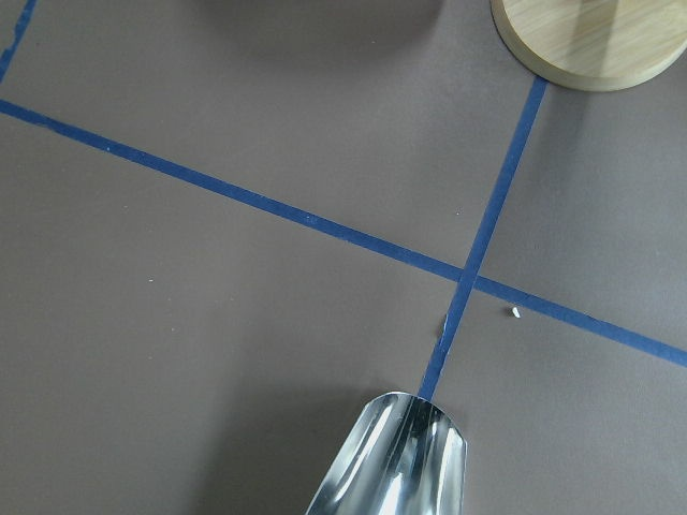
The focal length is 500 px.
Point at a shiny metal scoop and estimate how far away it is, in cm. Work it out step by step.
Pixel: (399, 464)
Edges: (338, 453), (465, 453)
Apparent span = 465 - 338 = 127 px
Real span: about 8.6 cm
Distance from the camera = focal length * real span / apparent span = 500 * 8.6 / 127 = 33.9 cm
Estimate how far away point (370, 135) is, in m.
0.368
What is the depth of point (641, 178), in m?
0.351
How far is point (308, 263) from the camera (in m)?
0.360
